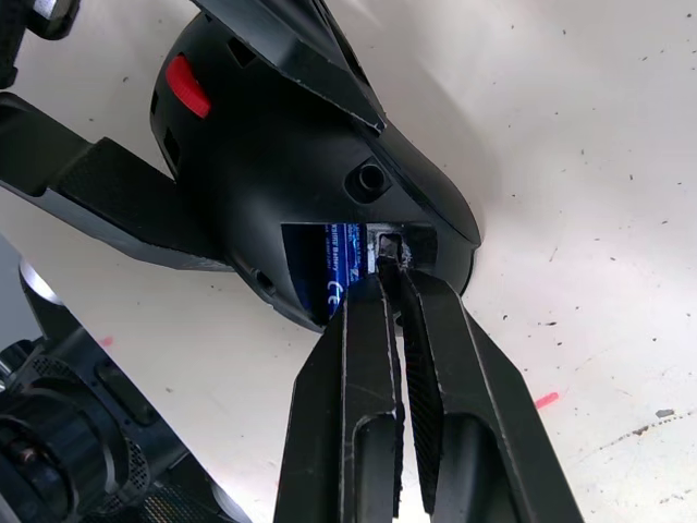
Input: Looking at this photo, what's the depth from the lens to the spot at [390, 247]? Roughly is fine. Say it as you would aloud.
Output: Eleven centimetres.
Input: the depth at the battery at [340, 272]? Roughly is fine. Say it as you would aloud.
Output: Twelve centimetres.
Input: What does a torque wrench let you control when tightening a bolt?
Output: How much torque is applied
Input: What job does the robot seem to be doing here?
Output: Fitting or removing a mouse's battery
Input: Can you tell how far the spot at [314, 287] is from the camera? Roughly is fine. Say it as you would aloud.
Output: Twelve centimetres.
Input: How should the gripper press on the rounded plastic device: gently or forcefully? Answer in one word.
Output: Gently
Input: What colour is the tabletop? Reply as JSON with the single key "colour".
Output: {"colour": "white"}
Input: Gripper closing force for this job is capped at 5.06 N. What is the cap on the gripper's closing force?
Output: 5.06 N
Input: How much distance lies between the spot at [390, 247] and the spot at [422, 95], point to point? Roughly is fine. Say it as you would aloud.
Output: Four centimetres.
